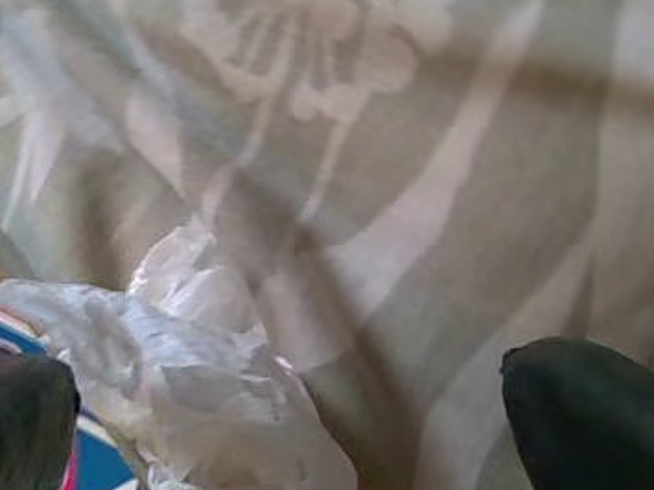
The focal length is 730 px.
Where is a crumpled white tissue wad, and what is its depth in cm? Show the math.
Location: (205, 398)
Endpoints: (131, 450), (266, 334)
Apparent span = √((266 - 131)² + (450 - 334)²) = 178 px
Real span ≈ 3.2 cm
Distance = focal length × real span / apparent span = 730 × 3.2 / 178 = 13.1 cm
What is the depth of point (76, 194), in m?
0.148
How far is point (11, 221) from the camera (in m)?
0.150
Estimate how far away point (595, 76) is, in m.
0.128
